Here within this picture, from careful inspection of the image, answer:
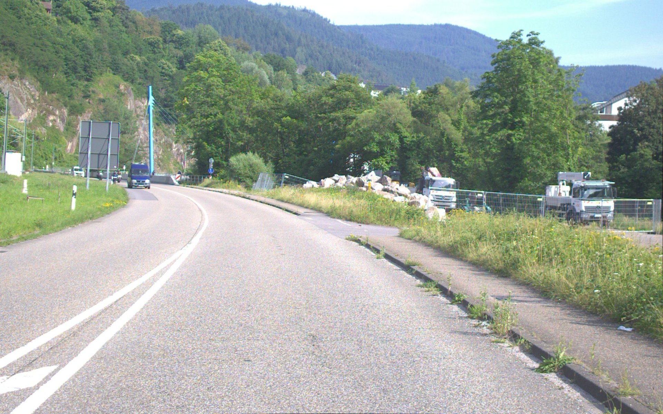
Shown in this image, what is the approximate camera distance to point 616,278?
48.1 feet

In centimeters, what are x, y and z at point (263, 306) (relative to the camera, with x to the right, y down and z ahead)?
(-83, 131, 1503)

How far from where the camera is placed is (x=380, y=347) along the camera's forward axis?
1154 centimetres

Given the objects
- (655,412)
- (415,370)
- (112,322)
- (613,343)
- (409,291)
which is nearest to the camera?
(655,412)

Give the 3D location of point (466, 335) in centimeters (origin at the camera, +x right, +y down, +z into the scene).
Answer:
(144, 138, 1241)

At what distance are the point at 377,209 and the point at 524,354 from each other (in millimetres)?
39303

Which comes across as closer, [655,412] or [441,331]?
[655,412]

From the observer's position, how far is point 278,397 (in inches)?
347

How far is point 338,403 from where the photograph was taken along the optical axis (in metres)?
8.44

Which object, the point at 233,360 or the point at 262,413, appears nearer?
the point at 262,413

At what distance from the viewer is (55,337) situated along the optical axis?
11775 millimetres

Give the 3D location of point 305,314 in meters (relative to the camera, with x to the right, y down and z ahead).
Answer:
(-0.28, 1.34, 14.24)

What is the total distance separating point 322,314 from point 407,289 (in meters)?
3.66

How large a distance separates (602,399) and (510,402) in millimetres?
658

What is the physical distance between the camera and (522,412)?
829 cm

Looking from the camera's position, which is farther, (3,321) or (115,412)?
(3,321)

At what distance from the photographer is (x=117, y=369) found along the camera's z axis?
9794mm

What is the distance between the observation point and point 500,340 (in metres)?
11.9

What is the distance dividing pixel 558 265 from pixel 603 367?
833 cm

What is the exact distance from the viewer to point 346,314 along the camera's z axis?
1435 centimetres

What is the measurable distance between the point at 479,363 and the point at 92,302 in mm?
6527

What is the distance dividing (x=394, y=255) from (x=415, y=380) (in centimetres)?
1551

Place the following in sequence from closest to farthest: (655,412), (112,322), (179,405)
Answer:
1. (655,412)
2. (179,405)
3. (112,322)
